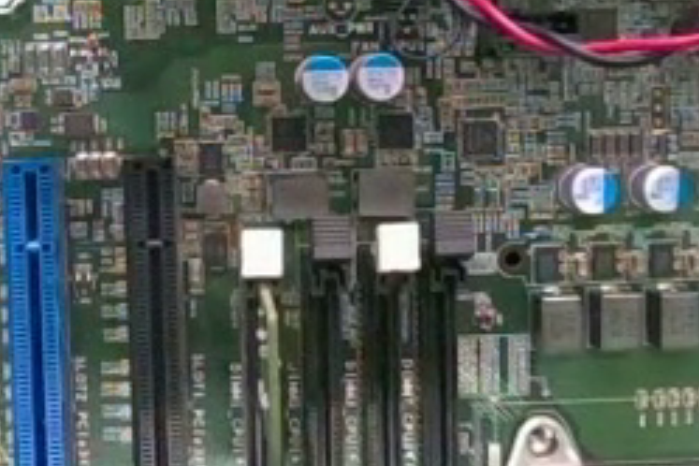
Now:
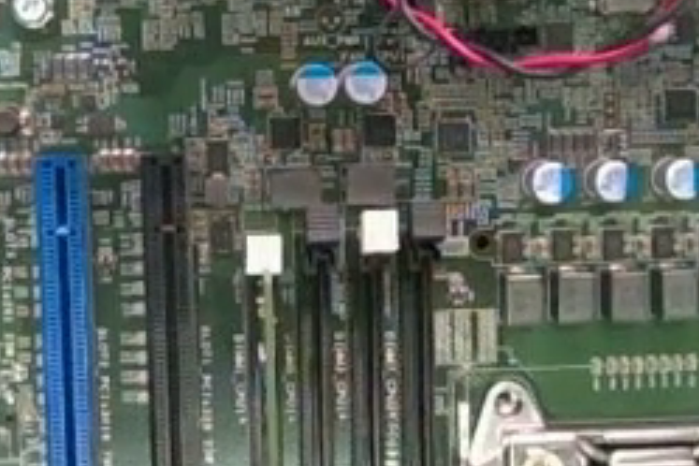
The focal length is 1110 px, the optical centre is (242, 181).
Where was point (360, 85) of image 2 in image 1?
[374, 79]
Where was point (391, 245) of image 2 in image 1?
[411, 262]
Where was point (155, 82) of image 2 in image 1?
[140, 76]
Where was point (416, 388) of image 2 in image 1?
[438, 425]
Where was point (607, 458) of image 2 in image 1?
out of view
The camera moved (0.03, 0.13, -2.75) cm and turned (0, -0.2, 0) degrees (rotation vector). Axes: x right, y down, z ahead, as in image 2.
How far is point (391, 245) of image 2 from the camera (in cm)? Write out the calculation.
Same point in image 1: (411, 262)
Lens distortion: small
Without the rotation = (411, 262) rotated by (0, 0.2, 0) degrees = (415, 262)
Shift in x = 415 - 391 = 24 px
Pixels from centre = 415 - 242 = 173 px
Depth = (focal length · move right - pixels from centre · move ahead) / shift = (1110 · 0.03 - 173 · (-2.75)) / 24 = (33.3 - (-475.75)) / 24 = 509.05 / 24 = 21.2 cm
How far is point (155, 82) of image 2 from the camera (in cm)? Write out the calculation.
Same point in image 1: (140, 76)
Lens distortion: small
Without the rotation = (140, 76) rotated by (0, 0.2, 0) degrees = (144, 76)
Shift in x = 144 - 155 = -11 px
Pixels from centre = 144 - 242 = -98 px
Depth = (focal length · move right - pixels from centre · move ahead) / shift = (1110 · 0.03 - (-98) · (-2.75)) / (-11) = (33.3 - 269.5) / (-11) = -236.2 / (-11) = 21.5 cm
